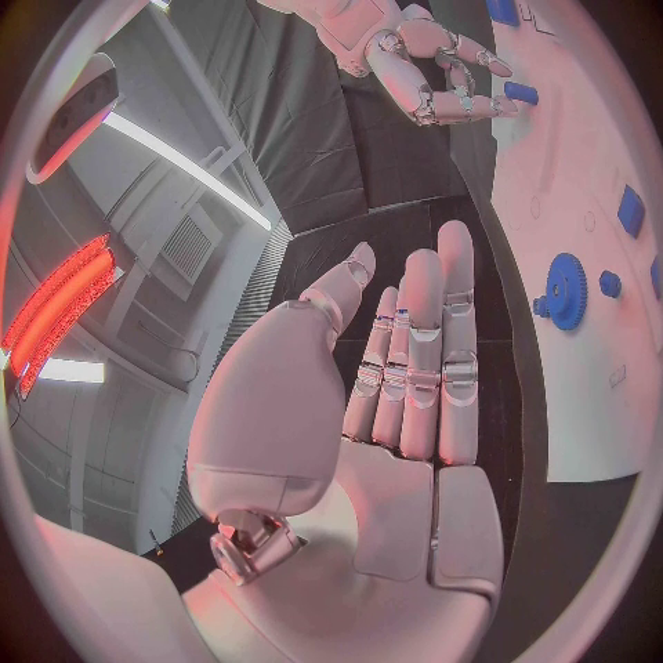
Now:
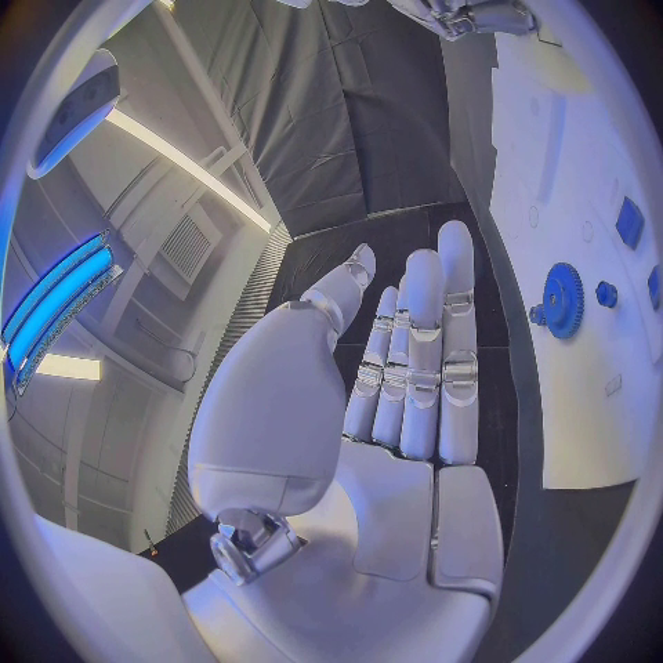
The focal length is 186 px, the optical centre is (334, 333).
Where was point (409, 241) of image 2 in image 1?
[410, 236]
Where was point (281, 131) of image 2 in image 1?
[279, 129]
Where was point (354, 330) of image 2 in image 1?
[354, 328]
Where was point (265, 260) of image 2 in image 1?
[266, 258]
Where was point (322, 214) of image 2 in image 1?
[322, 211]
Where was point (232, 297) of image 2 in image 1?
[234, 296]
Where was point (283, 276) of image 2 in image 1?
[285, 274]
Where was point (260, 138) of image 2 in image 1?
[259, 137]
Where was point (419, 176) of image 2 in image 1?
[419, 170]
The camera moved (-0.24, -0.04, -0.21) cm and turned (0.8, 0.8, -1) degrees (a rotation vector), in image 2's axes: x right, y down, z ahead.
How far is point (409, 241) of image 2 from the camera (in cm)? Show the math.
In image 1: (410, 236)
Lens distortion: too large to triangulate
Estimated depth ≈ 93.4 cm
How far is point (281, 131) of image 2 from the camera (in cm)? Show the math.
In image 1: (279, 129)
Lens distortion: too large to triangulate
Estimated depth ≈ 85.0 cm
